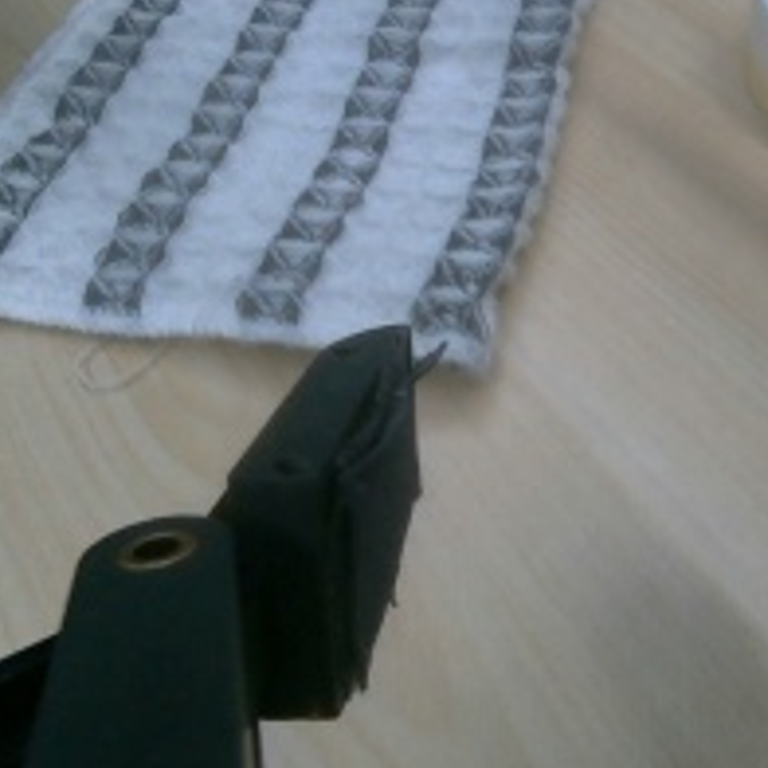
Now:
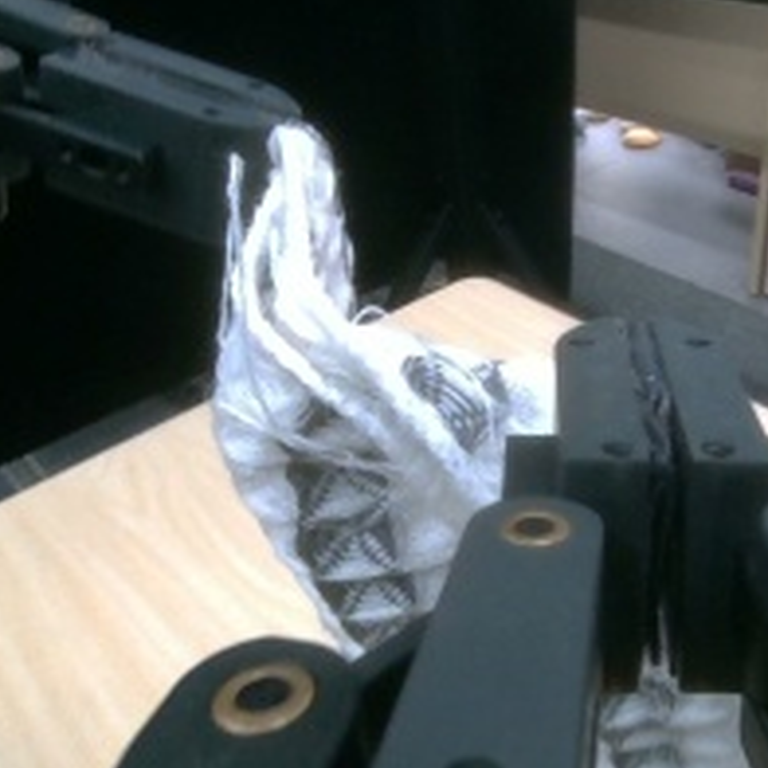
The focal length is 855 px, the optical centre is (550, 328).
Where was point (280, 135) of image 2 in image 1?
moved
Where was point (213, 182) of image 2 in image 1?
moved
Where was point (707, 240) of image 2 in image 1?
out of view
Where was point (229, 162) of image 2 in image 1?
moved
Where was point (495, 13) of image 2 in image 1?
out of view
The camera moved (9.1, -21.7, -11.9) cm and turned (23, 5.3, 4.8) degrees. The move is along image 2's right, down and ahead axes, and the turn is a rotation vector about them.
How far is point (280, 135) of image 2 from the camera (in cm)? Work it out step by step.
Same point in image 1: it moved, so can't triangulate
Depth ≈ 14.2 cm
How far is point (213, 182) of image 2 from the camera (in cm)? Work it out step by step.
Same point in image 1: it moved, so can't triangulate
Depth ≈ 14.4 cm
